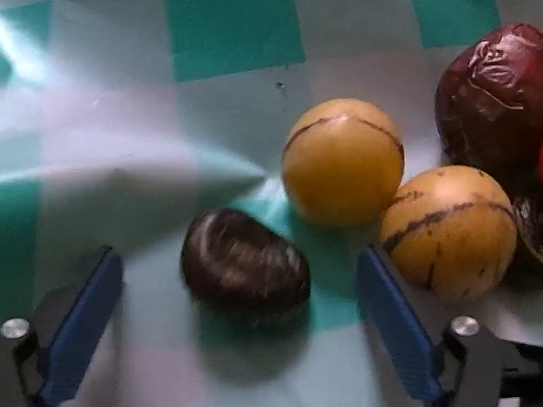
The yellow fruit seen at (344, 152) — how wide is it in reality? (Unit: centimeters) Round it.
4 cm.
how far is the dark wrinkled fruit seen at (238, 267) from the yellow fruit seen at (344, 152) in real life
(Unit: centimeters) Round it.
5 cm.
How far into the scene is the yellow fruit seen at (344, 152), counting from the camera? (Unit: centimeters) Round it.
11 cm.
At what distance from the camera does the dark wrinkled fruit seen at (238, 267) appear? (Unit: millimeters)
109 mm.
